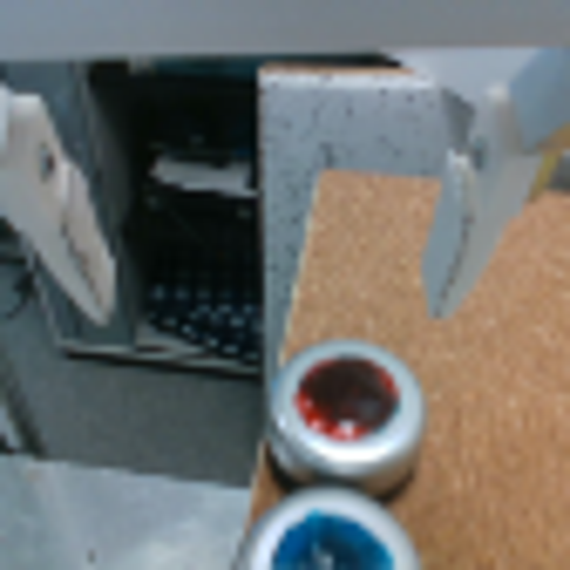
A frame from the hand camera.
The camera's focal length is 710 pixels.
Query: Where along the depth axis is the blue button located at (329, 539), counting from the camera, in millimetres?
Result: ~255 mm.
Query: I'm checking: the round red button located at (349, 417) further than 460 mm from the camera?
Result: No.
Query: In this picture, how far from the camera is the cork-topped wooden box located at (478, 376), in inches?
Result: ~14.1 in.
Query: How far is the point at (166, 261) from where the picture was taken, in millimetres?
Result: ~2132 mm.
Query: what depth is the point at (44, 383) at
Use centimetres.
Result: ~197.1 cm.
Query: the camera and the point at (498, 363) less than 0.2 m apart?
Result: No.
